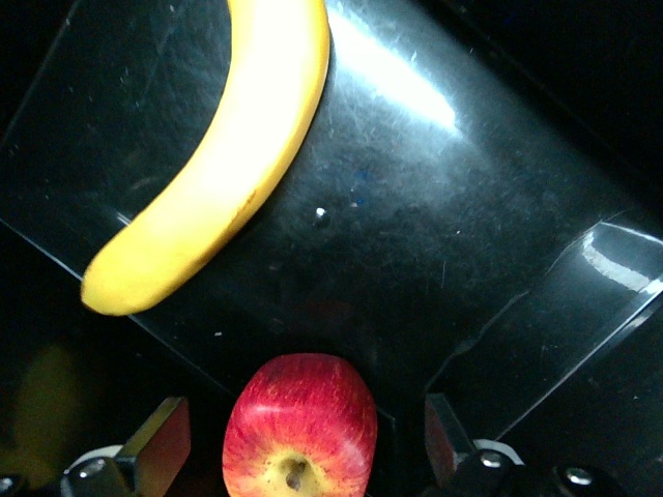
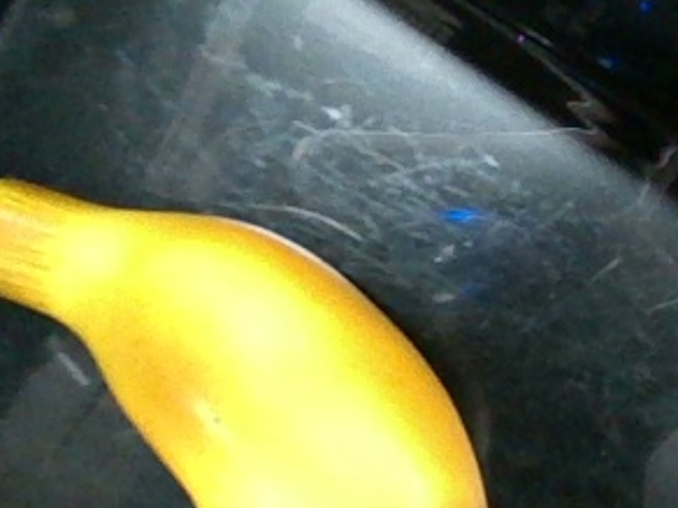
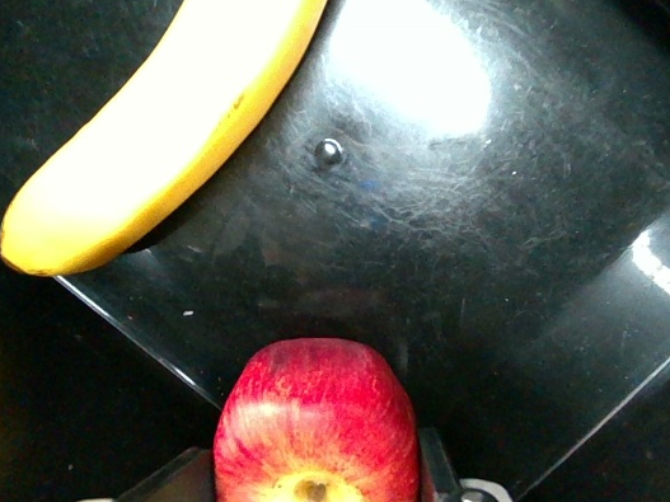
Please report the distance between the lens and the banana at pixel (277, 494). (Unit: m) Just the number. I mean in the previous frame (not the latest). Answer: 0.12
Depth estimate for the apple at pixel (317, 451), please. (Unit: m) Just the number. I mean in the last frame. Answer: 0.13
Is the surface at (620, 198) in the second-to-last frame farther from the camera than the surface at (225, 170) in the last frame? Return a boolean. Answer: false
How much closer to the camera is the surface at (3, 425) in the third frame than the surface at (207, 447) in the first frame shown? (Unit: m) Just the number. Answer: 0.05
